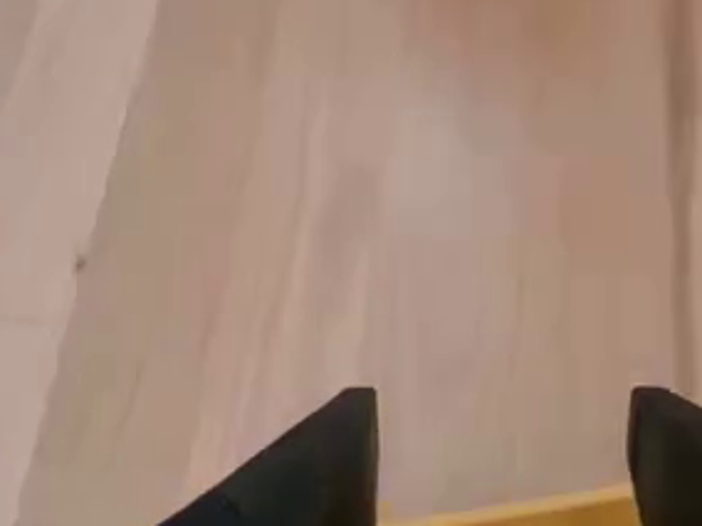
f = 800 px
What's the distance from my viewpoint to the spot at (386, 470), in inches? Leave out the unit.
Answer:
8.8
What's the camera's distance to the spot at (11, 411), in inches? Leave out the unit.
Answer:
9.8
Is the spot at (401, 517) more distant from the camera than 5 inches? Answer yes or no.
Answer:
Yes
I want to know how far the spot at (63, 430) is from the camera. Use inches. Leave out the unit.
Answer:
9.6
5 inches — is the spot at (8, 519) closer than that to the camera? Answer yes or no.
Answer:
No
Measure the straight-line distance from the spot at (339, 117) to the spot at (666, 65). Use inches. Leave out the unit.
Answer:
4.4
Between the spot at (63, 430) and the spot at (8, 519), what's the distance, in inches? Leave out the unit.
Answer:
1.1
